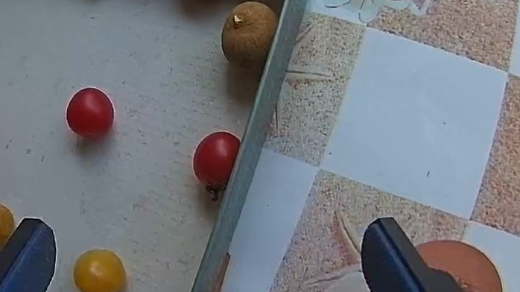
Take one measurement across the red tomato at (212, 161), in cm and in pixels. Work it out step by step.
Actual size: about 2.3 cm
Opposite edges: (204, 187), (223, 131)
Size in the image = sqrt((223 - 204)^2 + (187 - 131)^2) = 59 px
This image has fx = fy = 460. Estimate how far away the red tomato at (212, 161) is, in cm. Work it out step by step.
Distance from the camera = focal length * actual size / size in the image = 460 * 2.3 / 59 = 17.9 cm
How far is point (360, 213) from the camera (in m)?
0.170
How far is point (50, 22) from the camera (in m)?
0.235
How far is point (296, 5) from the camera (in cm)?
17.8
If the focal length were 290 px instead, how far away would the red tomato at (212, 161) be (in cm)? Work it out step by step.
Distance from the camera = focal length * actual size / size in the image = 290 * 2.3 / 59 = 11.3 cm
